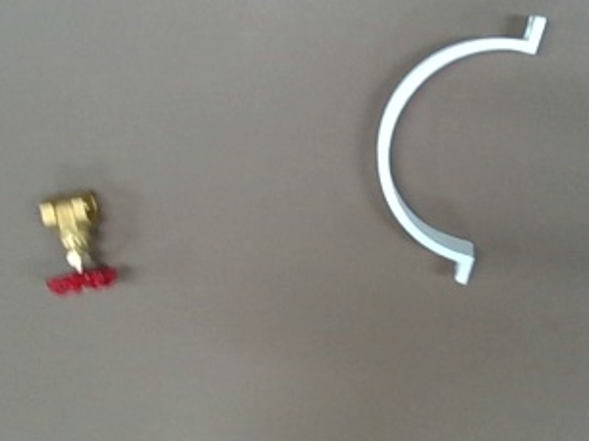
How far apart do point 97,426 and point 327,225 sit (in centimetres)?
26.8

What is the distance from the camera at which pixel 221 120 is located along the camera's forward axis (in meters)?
0.560

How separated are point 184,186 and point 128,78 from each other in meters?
0.090

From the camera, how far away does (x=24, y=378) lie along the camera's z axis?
64.2 cm

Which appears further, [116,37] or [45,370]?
[45,370]

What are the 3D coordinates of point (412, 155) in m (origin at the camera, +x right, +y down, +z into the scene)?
(0.088, -0.048, 0.556)

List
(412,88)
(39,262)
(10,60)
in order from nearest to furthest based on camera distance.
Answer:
(412,88) → (10,60) → (39,262)

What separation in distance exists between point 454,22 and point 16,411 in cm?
48.0

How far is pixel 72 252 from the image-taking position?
1.886 ft

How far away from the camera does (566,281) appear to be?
1.894ft

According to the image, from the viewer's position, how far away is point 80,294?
2.015 feet

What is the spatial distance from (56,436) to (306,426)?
21.5 cm

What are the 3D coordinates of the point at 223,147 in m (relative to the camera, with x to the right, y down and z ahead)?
(-0.053, -0.054, 0.566)

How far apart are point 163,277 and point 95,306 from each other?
62mm

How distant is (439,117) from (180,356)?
0.285m

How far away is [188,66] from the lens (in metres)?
0.549

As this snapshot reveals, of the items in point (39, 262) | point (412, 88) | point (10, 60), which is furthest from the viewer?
point (39, 262)

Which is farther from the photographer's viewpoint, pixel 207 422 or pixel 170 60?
pixel 207 422

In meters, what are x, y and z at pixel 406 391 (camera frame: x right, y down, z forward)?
(0.093, 0.142, 0.618)

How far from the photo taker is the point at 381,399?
0.622 metres

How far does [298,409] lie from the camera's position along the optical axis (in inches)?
24.84

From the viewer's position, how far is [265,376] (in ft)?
2.047

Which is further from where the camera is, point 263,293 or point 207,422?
point 207,422
